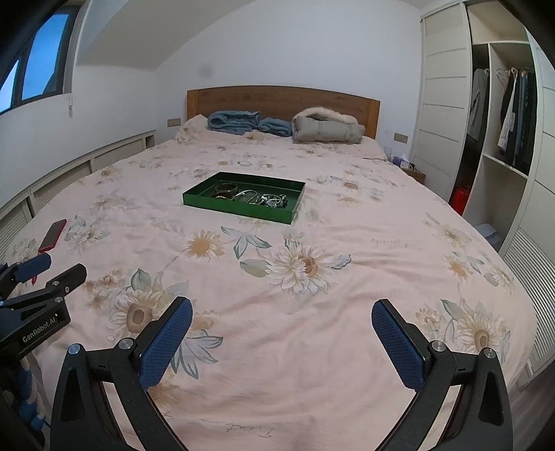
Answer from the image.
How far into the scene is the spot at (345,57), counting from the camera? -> 142 cm
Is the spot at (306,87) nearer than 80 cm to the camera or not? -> no
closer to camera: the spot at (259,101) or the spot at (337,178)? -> the spot at (337,178)
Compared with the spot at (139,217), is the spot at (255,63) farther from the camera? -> yes
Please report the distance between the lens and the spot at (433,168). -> 154 cm
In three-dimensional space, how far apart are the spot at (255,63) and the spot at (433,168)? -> 191 cm
